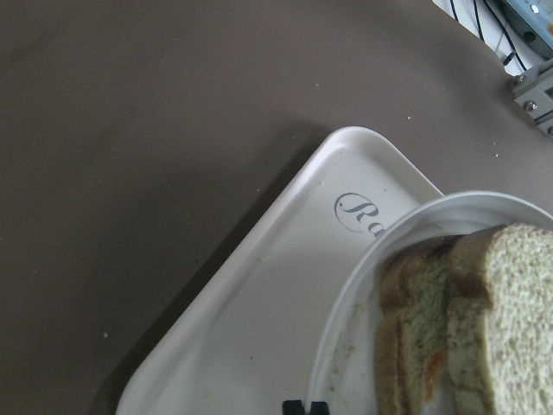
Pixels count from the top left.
farther from camera (point column 14, row 330 vs point column 200, row 155): point column 200, row 155
point column 430, row 109 z-depth (meters): 0.306
point-to-point distance point column 151, row 350–point column 442, row 98 (meters): 0.277
far object point column 450, row 226 vs point column 442, row 98: point column 442, row 98
point column 151, row 350 camera distance (meters): 0.173
range to point column 367, row 125 (meters): 0.272
